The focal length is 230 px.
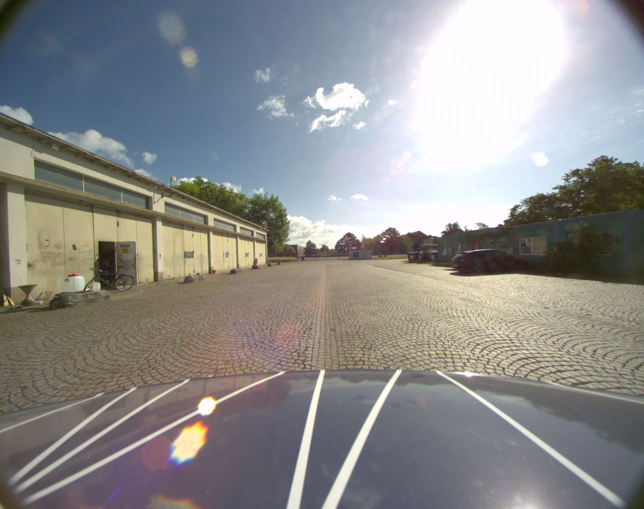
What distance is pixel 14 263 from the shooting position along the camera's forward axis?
274 inches

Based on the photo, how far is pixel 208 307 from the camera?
7.21 metres

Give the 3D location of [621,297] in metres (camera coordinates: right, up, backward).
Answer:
(9.10, -1.22, -6.90)

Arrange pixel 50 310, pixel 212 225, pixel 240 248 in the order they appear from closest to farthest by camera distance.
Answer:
pixel 50 310 < pixel 212 225 < pixel 240 248

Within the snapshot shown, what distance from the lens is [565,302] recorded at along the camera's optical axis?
6758mm

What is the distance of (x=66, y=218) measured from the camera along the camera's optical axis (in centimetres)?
850

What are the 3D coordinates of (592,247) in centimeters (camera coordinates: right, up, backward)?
(1380, 51, -1161)

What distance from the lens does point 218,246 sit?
20.4 metres

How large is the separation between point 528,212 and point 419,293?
40.9 meters

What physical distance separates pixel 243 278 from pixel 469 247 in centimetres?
1981

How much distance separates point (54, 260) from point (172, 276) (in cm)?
632

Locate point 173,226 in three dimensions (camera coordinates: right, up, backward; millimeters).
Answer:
(-9600, 1982, -14462)

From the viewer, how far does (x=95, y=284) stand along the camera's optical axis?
8727mm

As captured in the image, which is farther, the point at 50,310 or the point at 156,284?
the point at 156,284

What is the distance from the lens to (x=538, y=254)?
14432 mm

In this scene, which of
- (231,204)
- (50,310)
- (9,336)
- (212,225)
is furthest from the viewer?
(231,204)

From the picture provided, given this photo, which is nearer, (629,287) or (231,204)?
(629,287)

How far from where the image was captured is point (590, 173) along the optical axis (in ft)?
107

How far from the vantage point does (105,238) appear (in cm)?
1000

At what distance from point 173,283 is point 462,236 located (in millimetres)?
23910

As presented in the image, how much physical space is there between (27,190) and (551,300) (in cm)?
1691

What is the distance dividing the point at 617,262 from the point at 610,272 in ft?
1.85

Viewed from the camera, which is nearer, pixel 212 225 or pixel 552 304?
pixel 552 304
